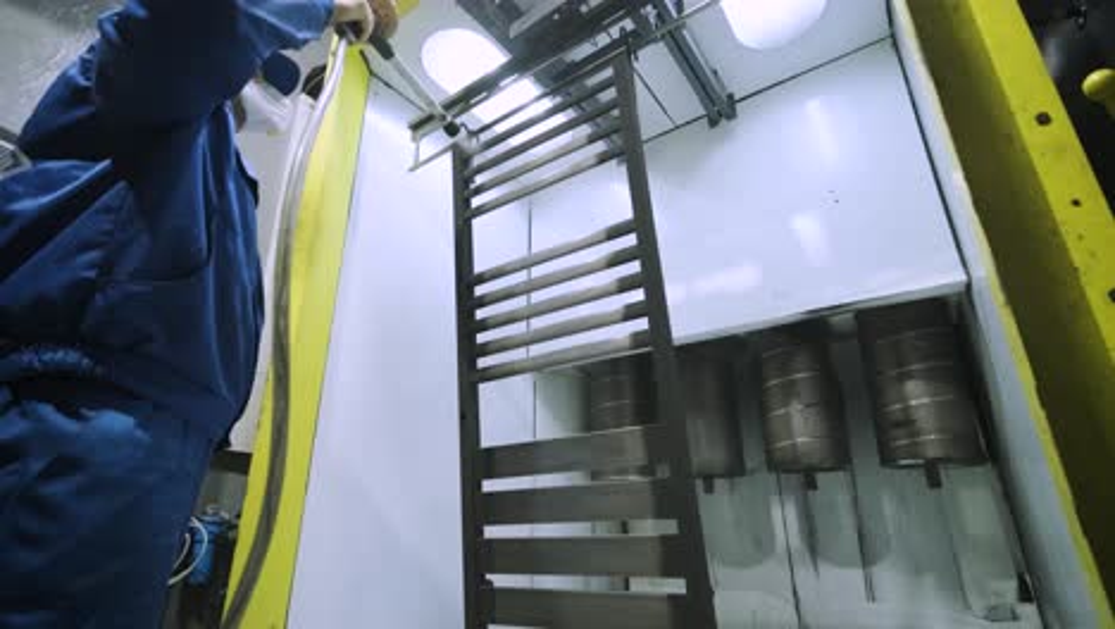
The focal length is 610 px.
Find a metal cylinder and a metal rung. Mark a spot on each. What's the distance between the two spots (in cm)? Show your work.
Metal cylinder: pixel (920, 387), depth ≈ 203.2 cm
Metal rung: pixel (587, 556), depth ≈ 154.0 cm
Difference in the image plane ≈ 119.0 cm
Depth difference = 203.2 − 154.0 = 49.2 cm
Distance = √(difference in the image plane² + depth difference²) = √(119.0² + 49.2²) = 128.8 cm
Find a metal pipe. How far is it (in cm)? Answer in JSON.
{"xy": [561, 303], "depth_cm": 176.8}
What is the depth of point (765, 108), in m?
2.576
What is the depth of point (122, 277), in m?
1.052
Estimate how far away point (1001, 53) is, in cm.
118.2
